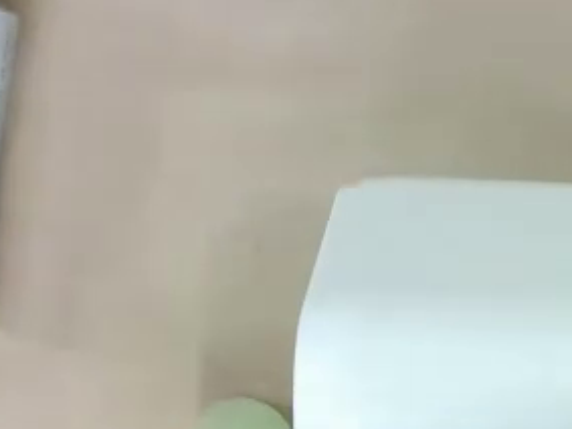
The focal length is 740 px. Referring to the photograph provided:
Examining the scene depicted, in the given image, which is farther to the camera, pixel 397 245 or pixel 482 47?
pixel 482 47

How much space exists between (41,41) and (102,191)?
104 mm

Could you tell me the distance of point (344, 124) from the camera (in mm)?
412

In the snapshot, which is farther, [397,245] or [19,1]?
[19,1]

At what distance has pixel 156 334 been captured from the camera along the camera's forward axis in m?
0.464

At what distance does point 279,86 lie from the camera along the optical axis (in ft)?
1.365

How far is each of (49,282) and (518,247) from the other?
0.419m

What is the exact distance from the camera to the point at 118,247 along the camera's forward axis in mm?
458

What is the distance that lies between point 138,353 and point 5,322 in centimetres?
10.5

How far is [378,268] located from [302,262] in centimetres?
33.1

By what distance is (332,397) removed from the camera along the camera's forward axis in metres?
0.090

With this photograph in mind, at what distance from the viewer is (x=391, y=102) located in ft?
1.323

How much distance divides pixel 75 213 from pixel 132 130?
6.6 cm

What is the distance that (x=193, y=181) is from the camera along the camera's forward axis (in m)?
0.438

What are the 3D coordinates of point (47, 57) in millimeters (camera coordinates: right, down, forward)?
(-152, -100, 446)

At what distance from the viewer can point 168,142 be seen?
0.437 metres

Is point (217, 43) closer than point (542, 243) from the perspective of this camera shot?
No

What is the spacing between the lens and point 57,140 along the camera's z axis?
17.87 inches

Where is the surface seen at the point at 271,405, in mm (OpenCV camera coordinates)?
(-11, 120, 456)

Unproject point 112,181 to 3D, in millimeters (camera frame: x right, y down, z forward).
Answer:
(-108, -22, 450)

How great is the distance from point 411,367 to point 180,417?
41.0 centimetres
